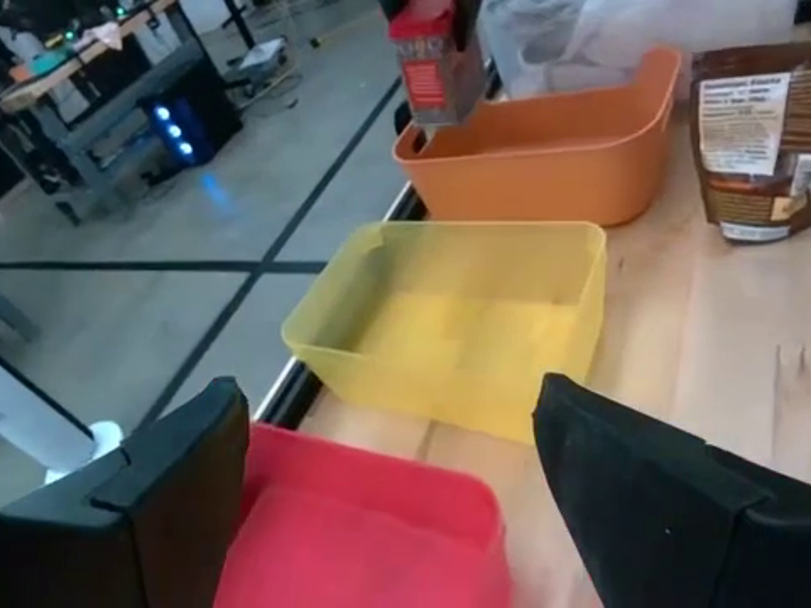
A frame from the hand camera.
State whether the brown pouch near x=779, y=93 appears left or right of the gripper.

right

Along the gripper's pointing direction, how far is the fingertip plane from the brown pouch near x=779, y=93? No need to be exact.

23 centimeters

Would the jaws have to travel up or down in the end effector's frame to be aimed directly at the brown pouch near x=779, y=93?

up

